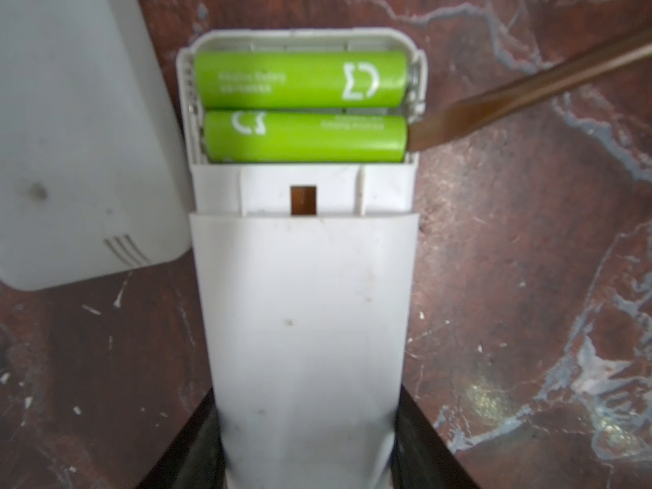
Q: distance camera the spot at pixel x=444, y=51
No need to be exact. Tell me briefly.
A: The depth is 7 centimetres.
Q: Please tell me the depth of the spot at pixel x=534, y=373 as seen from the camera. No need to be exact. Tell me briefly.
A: I'd estimate 10 centimetres.
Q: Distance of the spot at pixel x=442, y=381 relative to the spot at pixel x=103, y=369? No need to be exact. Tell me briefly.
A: Around 12 centimetres.
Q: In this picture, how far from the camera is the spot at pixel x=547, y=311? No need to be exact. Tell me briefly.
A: It's roughly 9 centimetres from the lens.
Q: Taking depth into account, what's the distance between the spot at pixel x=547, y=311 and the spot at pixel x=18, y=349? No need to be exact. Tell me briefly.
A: Somewhere around 17 centimetres.
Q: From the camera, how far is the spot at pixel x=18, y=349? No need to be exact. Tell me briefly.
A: 9 centimetres or so.
